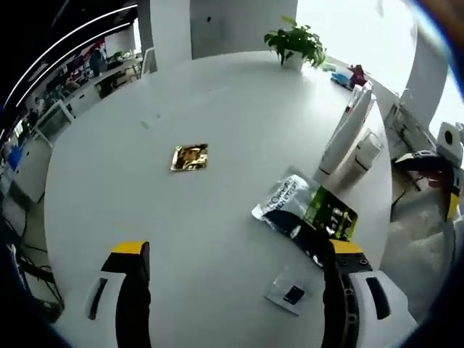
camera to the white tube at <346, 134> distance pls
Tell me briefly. The depth is 15.1 centimetres.
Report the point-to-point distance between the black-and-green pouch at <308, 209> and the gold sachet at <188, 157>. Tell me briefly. The distance is about 21.7 centimetres.
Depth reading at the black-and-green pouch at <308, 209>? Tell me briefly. It's 20.5 centimetres away.
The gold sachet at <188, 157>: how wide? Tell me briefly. 6.8 centimetres, roughly.
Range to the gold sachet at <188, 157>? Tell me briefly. Its depth is about 26.6 centimetres.
